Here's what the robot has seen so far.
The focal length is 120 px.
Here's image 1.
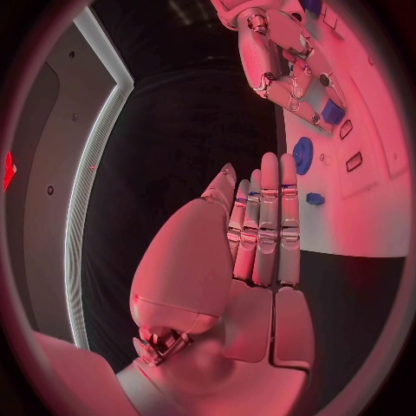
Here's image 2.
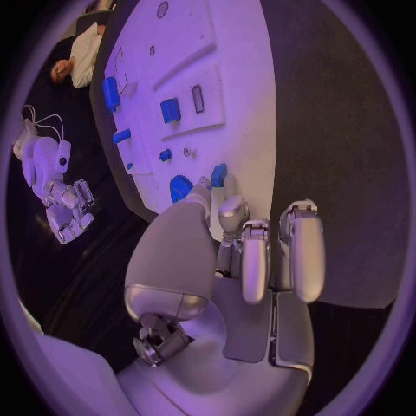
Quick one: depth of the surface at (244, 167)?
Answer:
13.4 centimeters.
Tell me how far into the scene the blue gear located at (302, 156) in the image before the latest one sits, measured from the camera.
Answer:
17.5 centimeters.
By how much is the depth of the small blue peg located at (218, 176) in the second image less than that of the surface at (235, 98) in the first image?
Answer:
54.1 centimeters.
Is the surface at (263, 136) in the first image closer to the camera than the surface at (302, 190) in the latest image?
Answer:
No.
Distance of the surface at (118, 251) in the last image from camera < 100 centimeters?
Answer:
Yes.
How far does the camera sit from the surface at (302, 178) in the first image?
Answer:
19.8 centimeters.
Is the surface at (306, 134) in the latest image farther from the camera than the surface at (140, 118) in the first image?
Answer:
No.
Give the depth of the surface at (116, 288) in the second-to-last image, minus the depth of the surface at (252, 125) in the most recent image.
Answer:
57.0 centimeters.
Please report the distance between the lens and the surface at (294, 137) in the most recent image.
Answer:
9.0 centimeters.
